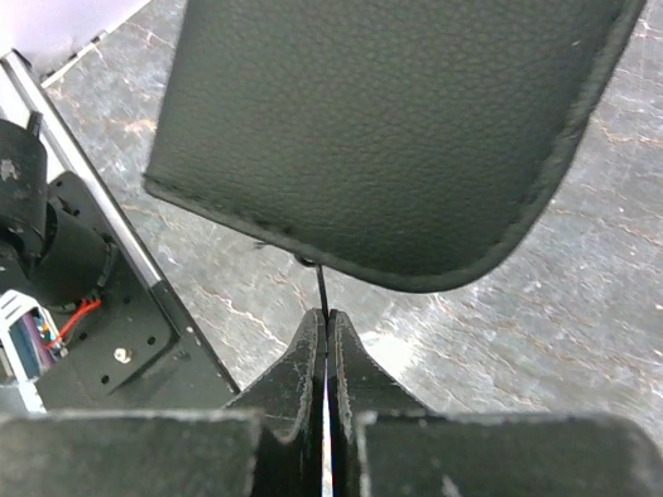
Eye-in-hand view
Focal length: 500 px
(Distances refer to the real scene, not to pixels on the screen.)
Between the spot at [144, 360] and the spot at [436, 347], the distance is 19.3 centimetres.
From the viewpoint of this photo, the spot at [436, 347] is 29.4 centimetres away.
The spot at [254, 22] lies at roughly 10.7 centimetres from the camera.
The actual distance between the spot at [520, 144] and the spot at [254, 22] is close to 6.2 centimetres.
The spot at [520, 362] appears at a camera distance of 27.9 centimetres.
